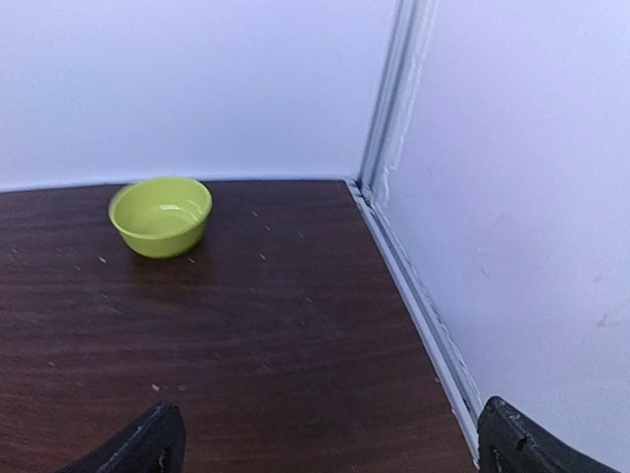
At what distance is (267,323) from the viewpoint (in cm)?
31.9

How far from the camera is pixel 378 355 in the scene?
30.7 centimetres

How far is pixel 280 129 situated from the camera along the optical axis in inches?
19.70

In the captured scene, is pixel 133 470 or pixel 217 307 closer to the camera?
pixel 133 470

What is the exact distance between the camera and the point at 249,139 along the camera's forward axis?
49.9 centimetres

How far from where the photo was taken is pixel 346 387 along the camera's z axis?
10.91 inches

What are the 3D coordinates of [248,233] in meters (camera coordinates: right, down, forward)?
(-0.079, -0.004, 0.414)

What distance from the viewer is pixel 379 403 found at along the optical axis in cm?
26.8

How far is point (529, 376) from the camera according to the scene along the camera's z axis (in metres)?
0.259

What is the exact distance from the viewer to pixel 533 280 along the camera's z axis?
0.266 meters

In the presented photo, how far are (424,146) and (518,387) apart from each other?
12.51 inches

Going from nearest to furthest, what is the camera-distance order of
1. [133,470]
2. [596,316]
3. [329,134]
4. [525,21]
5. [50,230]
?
1. [133,470]
2. [596,316]
3. [525,21]
4. [50,230]
5. [329,134]

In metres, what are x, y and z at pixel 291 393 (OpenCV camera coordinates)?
(-0.020, 0.128, 0.267)

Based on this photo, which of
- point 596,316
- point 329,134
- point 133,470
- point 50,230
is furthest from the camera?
point 329,134

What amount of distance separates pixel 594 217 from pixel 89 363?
429 millimetres

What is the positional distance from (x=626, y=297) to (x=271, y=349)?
0.291 m

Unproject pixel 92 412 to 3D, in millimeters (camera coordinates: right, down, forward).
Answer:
(-180, 141, 217)

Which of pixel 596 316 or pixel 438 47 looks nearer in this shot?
pixel 596 316

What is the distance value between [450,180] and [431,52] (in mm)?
180

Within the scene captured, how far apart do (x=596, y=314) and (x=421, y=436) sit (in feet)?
0.558

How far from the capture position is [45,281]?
30.3cm

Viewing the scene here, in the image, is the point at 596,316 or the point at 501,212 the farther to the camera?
the point at 501,212

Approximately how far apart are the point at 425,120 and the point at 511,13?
0.635 feet
